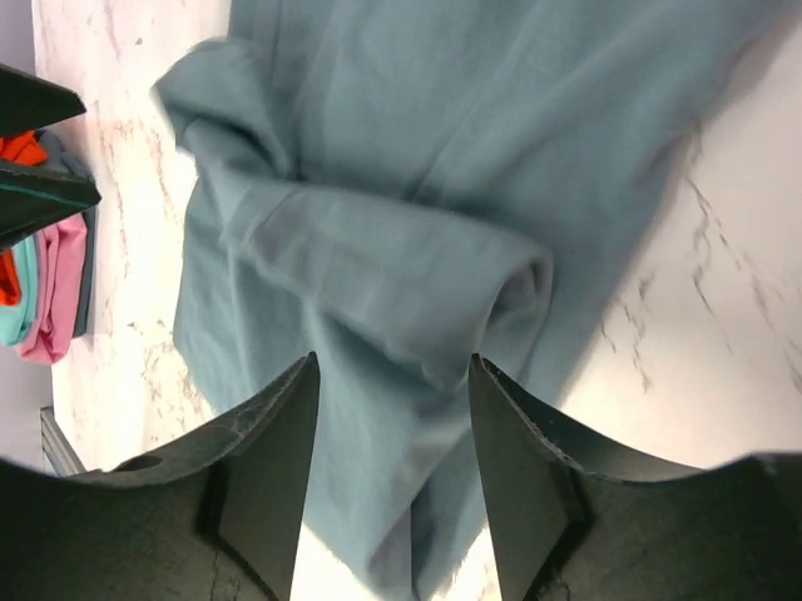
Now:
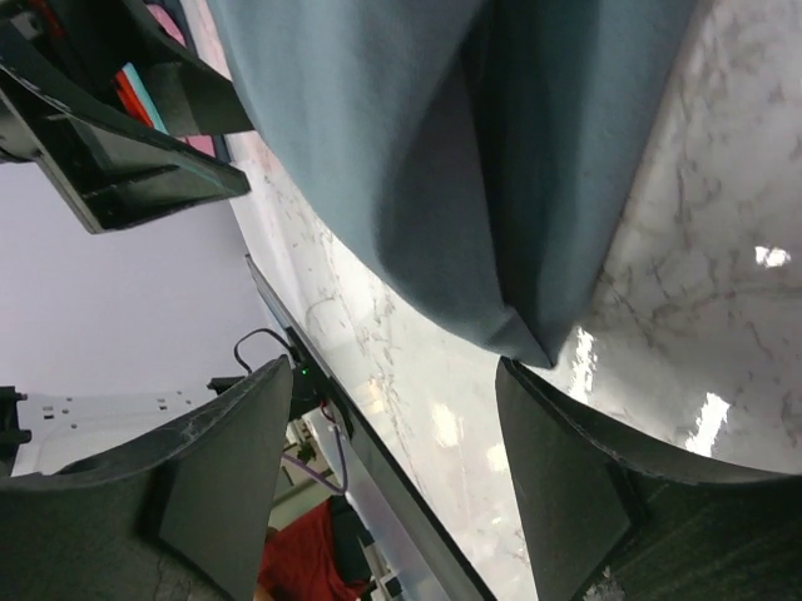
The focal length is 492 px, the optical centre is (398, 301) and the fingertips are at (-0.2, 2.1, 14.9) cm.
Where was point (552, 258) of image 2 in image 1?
[432, 556]
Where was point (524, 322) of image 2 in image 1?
[411, 585]
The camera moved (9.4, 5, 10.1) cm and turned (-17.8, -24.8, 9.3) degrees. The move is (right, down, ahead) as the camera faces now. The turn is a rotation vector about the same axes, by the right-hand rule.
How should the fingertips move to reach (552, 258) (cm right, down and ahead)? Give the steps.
Match in image 1: (432, 556)
Lens distortion: small
With the camera's turn undone = (432, 556) rotated by (17.8, 24.8, -9.3) degrees = (684, 378)
Disparity in x = 684 - 552 = 132 px
Pixels from centre = 684 - 398 = 286 px
Depth = (focal length * move right - pixels from centre * move ahead) / disparity = (492 * 9.4 - 286 * 10.1) / 132 = (4624.8 - 2888.6) / 132 = 1736.2 / 132 = 13.2 cm
Right of the camera = (x - centre x) * depth / focal length = (552 - 398) * 13.2 / 492 = 4.1 cm
Down from the camera = (y - centre y) * depth / focal length = (258 - 301) * 13.2 / 492 = -1.2 cm
From the fingertips = (right, down, depth) - fingertips = (4.1, -1.2, 13.2) - (-0.2, 2.1, 14.9) = (4.3, -3.3, -1.7) cm
If I closed now, would that point be between the fingertips? no
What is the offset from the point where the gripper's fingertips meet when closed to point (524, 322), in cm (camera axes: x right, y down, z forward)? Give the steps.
Match in image 1: (411, 585)
Lens distortion: small
With the camera's turn undone = (411, 585) rotated by (17.8, 24.8, -9.3) degrees = (662, 405)
Disparity in x = 662 - 524 = 138 px
Pixels from centre = 662 - 398 = 264 px
Depth = (focal length * move right - pixels from centre * move ahead) / disparity = (492 * 9.4 - 264 * 10.1) / 138 = (4624.8 - 2666.4) / 138 = 1958.4 / 138 = 14.2 cm
Right of the camera = (x - centre x) * depth / focal length = (524 - 398) * 14.2 / 492 = 3.6 cm
Down from the camera = (y - centre y) * depth / focal length = (322 - 301) * 14.2 / 492 = 0.6 cm
From the fingertips = (right, down, depth) - fingertips = (3.6, 0.6, 14.2) - (-0.2, 2.1, 14.9) = (3.8, -1.5, -0.7) cm
If I closed now, would that point be between the fingertips? maybe
